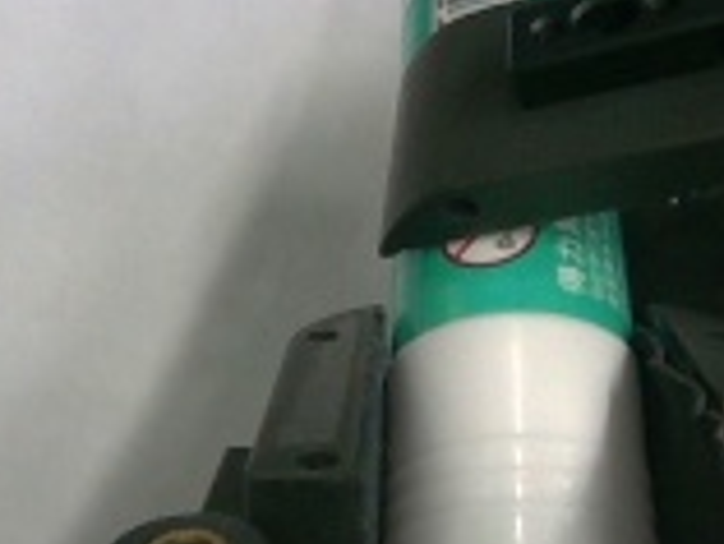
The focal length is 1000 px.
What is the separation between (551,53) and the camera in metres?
0.081

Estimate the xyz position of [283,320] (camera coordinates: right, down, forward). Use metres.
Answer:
(-0.013, 0.008, 0.168)

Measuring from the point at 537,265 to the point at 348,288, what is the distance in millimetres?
90

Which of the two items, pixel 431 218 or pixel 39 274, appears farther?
pixel 39 274

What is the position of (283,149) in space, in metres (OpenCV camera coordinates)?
(-0.014, -0.021, 0.180)

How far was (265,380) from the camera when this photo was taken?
6.43 inches

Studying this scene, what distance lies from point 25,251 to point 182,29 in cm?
5.0

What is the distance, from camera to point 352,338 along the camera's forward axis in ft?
0.287

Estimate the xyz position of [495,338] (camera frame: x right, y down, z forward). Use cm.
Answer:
(1.1, 0.5, 7.8)

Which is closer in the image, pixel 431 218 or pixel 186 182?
pixel 431 218

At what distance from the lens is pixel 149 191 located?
0.175 m

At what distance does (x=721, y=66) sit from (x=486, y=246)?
2.3 cm

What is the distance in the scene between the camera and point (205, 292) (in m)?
0.168

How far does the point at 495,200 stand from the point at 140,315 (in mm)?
96

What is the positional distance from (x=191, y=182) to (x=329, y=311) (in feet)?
0.109

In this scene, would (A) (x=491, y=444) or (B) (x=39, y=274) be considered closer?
(A) (x=491, y=444)

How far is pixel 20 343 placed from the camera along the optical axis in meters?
0.163

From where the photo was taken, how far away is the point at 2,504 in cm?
15.2

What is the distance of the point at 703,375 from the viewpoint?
0.245ft

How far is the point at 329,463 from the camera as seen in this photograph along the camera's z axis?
0.231 feet

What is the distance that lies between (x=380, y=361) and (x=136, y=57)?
117 millimetres
